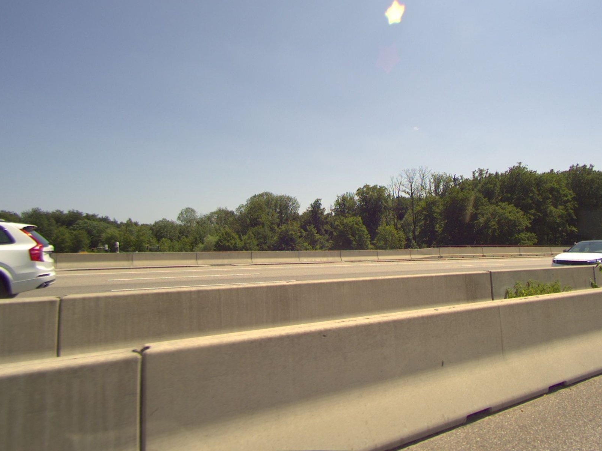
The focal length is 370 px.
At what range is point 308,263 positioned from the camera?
22553mm

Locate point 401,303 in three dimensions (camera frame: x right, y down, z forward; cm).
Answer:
(142, 106, 516)

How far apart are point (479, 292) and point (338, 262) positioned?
1794 centimetres

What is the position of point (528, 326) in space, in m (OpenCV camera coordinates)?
(2.23, 0.95, 3.50)

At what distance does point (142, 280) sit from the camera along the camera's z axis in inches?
347

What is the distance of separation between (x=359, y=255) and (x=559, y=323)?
81.5ft

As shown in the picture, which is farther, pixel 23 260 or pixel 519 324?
pixel 23 260

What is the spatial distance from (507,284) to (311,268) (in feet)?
38.5

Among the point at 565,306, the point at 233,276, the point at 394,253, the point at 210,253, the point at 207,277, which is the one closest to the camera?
the point at 565,306

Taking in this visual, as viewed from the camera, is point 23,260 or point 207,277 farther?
point 207,277

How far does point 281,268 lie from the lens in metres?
17.6

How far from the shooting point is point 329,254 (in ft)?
89.9

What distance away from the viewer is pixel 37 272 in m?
7.83

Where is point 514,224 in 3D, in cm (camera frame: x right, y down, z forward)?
(4582, -19, 7685)

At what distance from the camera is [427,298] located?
5.42 meters

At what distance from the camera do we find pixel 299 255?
26.2 m

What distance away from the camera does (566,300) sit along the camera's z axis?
12.9 ft

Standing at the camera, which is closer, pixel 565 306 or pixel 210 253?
pixel 565 306

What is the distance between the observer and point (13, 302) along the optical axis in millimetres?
8213

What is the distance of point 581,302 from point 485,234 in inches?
3234

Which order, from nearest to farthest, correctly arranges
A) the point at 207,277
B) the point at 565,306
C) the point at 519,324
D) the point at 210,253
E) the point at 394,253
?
the point at 519,324 → the point at 565,306 → the point at 207,277 → the point at 210,253 → the point at 394,253

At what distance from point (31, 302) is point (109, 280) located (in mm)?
1445

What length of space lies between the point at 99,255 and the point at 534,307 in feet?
27.0
